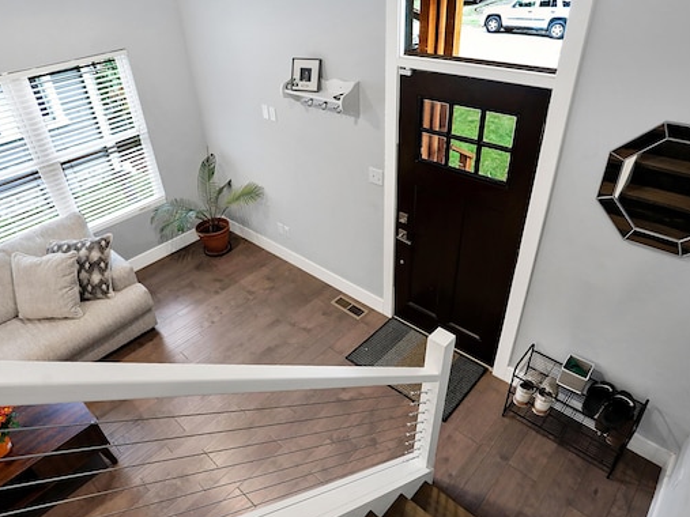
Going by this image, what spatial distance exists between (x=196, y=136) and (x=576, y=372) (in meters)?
3.85

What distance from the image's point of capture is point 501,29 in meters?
2.49

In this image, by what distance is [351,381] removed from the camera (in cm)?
144

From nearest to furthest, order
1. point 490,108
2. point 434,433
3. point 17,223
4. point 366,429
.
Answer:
point 434,433
point 490,108
point 366,429
point 17,223

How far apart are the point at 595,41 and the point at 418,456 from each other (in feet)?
6.80

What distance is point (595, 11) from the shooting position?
212 centimetres

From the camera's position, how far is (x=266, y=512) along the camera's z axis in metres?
1.47

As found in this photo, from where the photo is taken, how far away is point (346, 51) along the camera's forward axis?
10.3ft

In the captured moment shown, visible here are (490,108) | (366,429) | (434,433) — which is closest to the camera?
(434,433)

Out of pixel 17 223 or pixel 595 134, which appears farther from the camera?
pixel 17 223

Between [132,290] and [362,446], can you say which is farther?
[132,290]

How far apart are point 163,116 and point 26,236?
158cm

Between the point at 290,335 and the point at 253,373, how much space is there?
2.84m

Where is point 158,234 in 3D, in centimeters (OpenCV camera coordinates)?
(-187, -24, 477)

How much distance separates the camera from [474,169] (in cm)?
292

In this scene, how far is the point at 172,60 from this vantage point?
13.9 feet

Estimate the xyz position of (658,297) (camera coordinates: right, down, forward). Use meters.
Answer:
(1.58, 0.20, 2.49)

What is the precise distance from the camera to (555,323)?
3.00 metres

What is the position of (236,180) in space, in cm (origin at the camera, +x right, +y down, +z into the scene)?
(-108, -77, 474)

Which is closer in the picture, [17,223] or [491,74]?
[491,74]

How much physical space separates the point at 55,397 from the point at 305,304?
3476 millimetres

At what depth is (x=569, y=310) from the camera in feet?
9.49

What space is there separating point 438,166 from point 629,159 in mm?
1076
